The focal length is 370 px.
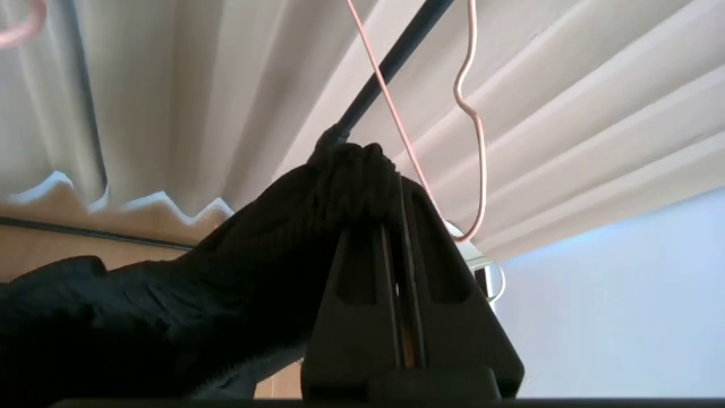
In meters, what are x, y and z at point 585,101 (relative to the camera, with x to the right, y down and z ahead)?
(0.423, -0.192, 0.693)

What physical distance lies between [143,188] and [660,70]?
122.8cm

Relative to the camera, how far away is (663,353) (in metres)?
0.953

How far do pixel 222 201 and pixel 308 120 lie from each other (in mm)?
618

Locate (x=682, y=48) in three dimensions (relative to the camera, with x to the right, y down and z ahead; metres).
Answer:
(0.506, -0.244, 0.577)

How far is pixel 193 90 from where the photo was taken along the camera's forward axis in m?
0.685

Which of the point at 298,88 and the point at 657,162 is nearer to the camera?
the point at 298,88

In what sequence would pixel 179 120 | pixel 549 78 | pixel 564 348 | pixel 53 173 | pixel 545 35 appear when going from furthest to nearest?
pixel 564 348
pixel 53 173
pixel 179 120
pixel 549 78
pixel 545 35

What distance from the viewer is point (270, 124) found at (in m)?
0.812

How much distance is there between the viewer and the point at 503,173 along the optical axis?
0.956 meters

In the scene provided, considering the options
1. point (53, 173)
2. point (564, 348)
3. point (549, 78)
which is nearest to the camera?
point (549, 78)

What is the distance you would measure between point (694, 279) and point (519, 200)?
0.462 m

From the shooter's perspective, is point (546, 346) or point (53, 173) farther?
point (546, 346)

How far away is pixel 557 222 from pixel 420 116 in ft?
2.381

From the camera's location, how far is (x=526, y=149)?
845 mm

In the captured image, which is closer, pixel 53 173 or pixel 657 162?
pixel 657 162

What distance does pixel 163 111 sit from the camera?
795mm

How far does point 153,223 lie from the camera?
3.662ft

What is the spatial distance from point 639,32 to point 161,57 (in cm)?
78.7

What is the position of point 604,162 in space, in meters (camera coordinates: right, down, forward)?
(0.583, -0.097, 0.879)

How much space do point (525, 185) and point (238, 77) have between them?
2.507ft

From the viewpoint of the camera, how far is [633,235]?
107.7 cm

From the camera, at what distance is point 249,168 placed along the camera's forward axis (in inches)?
38.42
